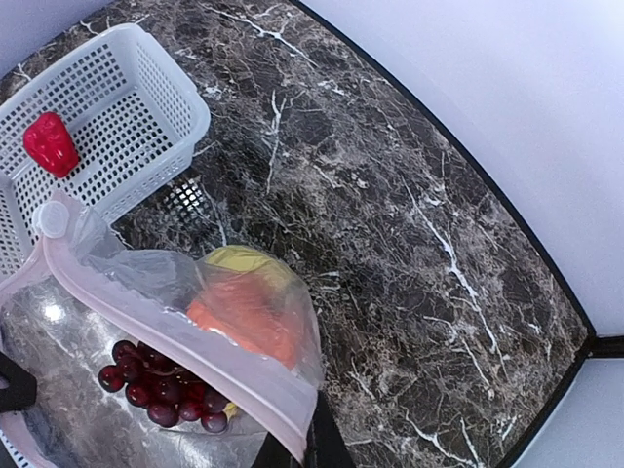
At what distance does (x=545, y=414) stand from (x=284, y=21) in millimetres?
812

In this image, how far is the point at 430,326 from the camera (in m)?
0.40

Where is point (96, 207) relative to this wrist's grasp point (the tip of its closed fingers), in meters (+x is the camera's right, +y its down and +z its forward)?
(-0.211, -0.080, 0.202)

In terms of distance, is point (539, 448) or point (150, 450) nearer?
point (150, 450)

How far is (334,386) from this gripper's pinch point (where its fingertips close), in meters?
0.30

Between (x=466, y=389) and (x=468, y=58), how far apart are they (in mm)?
452

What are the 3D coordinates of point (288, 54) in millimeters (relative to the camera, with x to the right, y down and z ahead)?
(-24, -296, 493)

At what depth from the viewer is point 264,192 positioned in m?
0.42

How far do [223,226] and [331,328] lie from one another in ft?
0.59

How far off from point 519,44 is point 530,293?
353 mm

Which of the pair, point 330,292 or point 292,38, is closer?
point 330,292

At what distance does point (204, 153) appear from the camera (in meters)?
0.43

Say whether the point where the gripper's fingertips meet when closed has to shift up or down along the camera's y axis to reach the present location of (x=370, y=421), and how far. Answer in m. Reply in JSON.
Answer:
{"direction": "down", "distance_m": 0.175}

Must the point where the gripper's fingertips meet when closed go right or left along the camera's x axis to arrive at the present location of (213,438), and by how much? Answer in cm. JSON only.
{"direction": "left", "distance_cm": 10.6}

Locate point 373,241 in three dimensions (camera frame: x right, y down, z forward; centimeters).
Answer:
(9.1, 0.8, 42.0)

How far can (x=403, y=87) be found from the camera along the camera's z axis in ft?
1.68

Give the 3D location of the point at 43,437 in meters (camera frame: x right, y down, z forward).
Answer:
(-0.355, 0.277, 0.302)

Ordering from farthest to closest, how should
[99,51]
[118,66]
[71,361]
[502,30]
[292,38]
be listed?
1. [292,38]
2. [118,66]
3. [99,51]
4. [71,361]
5. [502,30]

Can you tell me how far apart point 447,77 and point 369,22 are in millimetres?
163

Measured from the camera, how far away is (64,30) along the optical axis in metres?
0.49

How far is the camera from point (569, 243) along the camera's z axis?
1.333 feet

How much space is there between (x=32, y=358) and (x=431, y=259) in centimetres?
56.3

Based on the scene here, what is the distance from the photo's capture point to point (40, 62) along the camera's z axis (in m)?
0.46

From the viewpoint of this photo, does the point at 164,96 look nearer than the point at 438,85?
Yes

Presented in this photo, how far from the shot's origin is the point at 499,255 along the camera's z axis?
0.43m

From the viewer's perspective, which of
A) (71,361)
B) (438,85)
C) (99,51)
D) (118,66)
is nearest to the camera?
(71,361)

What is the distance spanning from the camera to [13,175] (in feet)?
1.26
